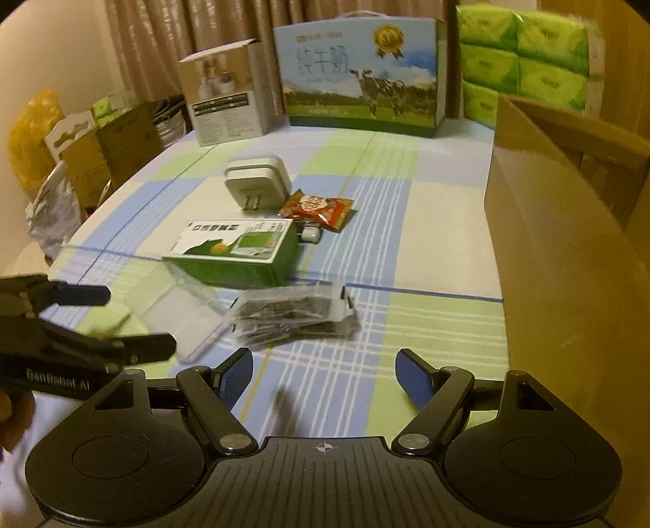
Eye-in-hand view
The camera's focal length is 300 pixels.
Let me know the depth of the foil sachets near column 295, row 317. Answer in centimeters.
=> 19.9
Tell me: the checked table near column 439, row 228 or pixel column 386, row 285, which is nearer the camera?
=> pixel column 386, row 285
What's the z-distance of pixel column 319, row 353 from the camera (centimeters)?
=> 20.2
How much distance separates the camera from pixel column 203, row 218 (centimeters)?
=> 33.7
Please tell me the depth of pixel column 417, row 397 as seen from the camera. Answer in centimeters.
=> 10.8
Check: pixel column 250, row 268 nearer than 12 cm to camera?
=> no
